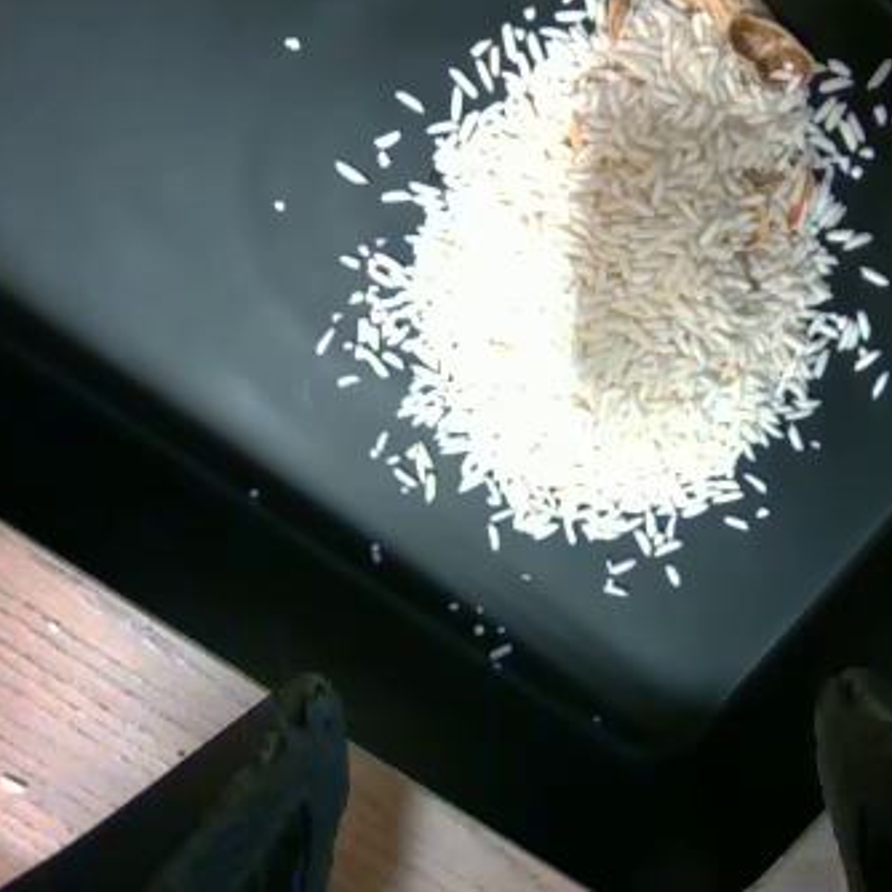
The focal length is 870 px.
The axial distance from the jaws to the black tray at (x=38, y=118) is 11.5 centimetres.
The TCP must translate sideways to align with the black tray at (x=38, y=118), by 11.0 centimetres to the left.
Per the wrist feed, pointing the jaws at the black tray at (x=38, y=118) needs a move up.
